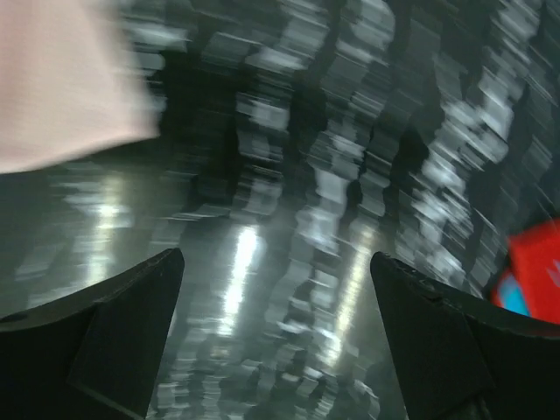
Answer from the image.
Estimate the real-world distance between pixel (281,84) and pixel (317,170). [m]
0.067

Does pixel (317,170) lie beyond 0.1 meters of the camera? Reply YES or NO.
YES

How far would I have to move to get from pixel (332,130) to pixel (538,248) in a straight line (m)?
0.244

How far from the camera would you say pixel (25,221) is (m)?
0.219

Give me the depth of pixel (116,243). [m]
0.236

